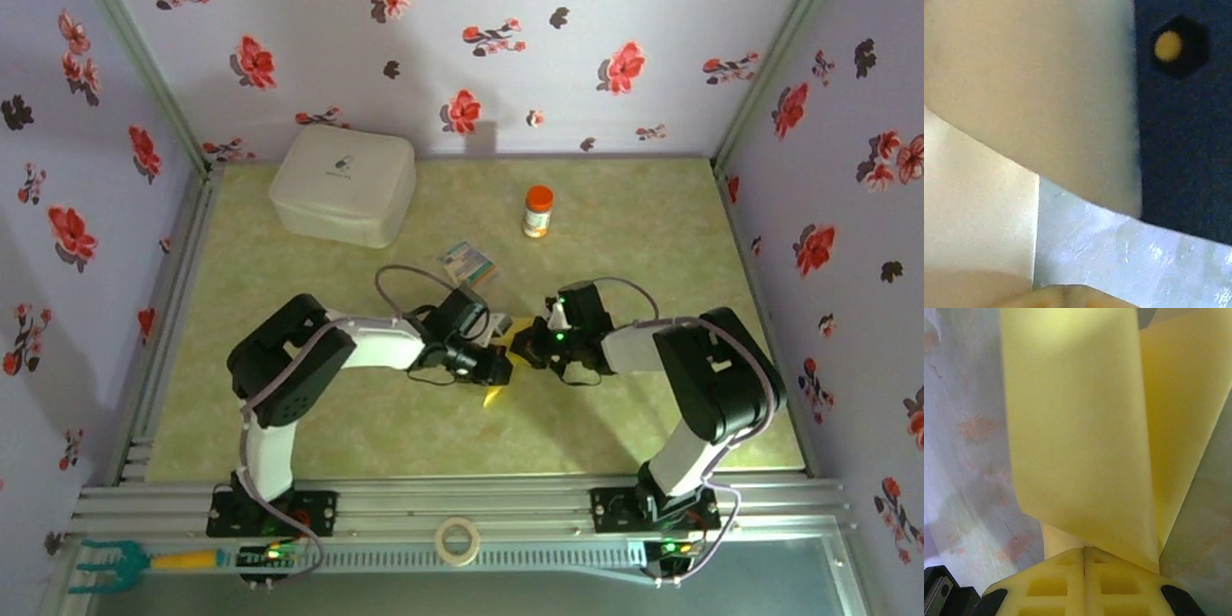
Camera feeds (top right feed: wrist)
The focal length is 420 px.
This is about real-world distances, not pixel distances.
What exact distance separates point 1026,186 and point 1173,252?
0.210 ft

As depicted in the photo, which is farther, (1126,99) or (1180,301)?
(1180,301)

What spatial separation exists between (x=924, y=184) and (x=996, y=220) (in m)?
0.02

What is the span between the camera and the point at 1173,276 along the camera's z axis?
132 mm

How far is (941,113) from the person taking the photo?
0.203 feet

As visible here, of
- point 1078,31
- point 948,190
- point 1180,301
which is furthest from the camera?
point 1180,301

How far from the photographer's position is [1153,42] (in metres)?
0.04

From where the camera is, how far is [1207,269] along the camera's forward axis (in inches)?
5.82

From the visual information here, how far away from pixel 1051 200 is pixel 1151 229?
0.133 feet

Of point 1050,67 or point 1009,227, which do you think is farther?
point 1009,227

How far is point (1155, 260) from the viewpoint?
0.12 metres

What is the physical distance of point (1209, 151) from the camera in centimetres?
4.3

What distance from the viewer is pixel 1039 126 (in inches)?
1.89

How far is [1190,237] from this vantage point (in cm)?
13.6

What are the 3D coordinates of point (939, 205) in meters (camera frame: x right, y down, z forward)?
(-0.024, 0.009, 0.072)

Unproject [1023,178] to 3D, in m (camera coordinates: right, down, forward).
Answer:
(-0.011, 0.005, 0.085)

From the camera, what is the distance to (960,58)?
5.5 centimetres

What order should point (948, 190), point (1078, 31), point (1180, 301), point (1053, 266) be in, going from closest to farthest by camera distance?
point (1078, 31)
point (948, 190)
point (1053, 266)
point (1180, 301)

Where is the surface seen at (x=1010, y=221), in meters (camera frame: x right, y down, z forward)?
(-0.014, 0.013, 0.084)

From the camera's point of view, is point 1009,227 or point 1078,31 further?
point 1009,227

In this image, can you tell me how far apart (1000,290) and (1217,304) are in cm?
10.3

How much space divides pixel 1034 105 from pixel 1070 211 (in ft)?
0.17
